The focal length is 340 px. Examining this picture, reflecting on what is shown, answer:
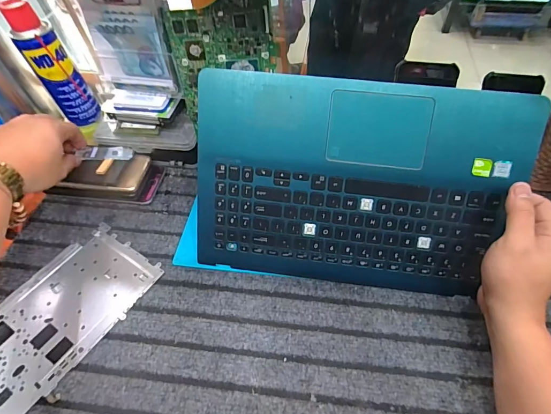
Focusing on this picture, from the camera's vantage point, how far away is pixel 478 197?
350 millimetres

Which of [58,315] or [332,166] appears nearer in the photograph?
[332,166]

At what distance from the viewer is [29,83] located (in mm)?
541

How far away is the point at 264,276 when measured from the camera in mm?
432

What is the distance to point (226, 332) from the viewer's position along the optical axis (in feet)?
1.29

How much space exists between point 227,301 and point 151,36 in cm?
34.4

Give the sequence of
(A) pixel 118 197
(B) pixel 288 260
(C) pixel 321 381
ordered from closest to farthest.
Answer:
1. (C) pixel 321 381
2. (B) pixel 288 260
3. (A) pixel 118 197

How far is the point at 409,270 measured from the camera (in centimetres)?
38.9

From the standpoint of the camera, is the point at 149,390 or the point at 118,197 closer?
the point at 149,390

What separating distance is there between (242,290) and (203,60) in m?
0.30

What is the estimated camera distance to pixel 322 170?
377 millimetres

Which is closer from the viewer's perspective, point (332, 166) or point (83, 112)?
point (332, 166)

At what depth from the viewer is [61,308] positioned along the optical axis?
0.42m

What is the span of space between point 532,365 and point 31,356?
50.6 centimetres

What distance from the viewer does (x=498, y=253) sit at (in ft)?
1.01

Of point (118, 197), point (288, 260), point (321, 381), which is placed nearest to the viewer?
point (321, 381)

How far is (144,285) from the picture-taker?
0.43m

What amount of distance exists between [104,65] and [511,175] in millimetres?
538

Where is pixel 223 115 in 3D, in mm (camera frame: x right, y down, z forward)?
(-56, -101, 384)

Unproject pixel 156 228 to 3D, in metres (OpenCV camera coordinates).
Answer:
(-0.165, 0.030, 0.487)

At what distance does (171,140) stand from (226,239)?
0.644ft

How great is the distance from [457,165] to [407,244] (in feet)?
0.34

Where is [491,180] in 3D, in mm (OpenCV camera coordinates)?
(229, -28, 343)
